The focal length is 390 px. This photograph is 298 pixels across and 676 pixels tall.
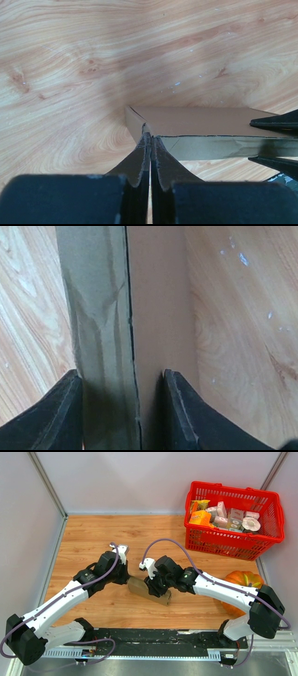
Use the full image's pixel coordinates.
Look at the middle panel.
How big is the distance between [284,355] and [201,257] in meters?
0.080

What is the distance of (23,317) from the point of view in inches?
10.40

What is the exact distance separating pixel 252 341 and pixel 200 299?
42 millimetres

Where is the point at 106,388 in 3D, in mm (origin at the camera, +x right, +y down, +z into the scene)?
(-14, 16, 129)

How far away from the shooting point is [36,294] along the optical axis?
26.1 centimetres

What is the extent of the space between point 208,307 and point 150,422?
133mm

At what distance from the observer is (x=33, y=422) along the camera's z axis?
0.093 metres

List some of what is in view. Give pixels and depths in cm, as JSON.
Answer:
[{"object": "box", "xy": [90, 252], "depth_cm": 12.2}]

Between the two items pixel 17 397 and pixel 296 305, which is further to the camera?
pixel 17 397

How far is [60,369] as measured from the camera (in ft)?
0.878

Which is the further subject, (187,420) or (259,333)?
(259,333)

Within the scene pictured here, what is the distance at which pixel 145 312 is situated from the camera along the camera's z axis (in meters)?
0.136

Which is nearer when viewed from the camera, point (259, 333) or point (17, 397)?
point (259, 333)

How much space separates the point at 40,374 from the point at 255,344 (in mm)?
144

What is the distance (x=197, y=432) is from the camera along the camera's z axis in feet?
0.287

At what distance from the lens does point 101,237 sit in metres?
0.121

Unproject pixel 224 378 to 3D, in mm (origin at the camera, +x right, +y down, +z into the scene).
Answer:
(48, 26, 258)

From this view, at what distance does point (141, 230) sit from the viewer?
13.6 centimetres
